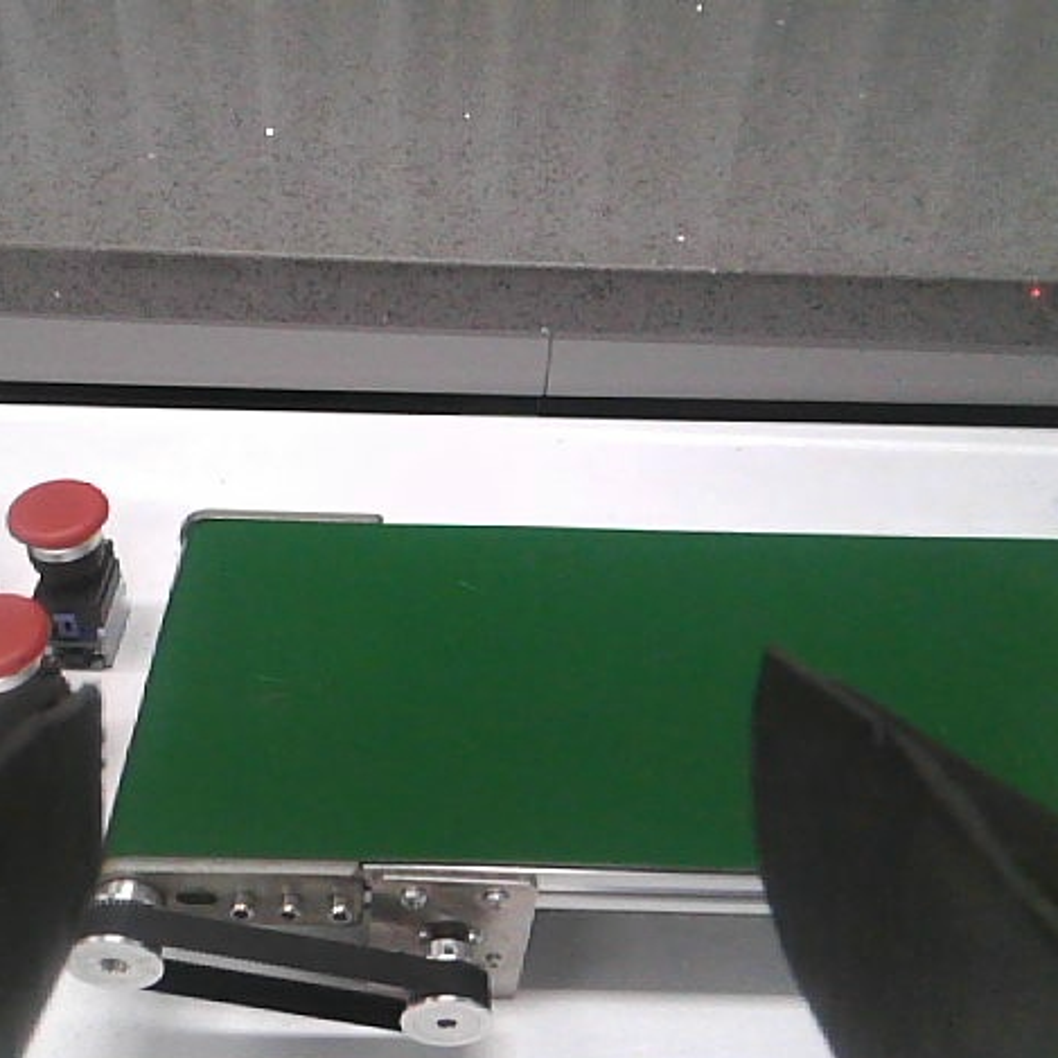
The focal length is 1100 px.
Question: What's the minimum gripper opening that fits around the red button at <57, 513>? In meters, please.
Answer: 0.037 meters

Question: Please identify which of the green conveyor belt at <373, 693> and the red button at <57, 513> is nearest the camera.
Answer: The green conveyor belt

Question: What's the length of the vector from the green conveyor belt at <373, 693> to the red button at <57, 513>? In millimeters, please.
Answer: 151 millimeters

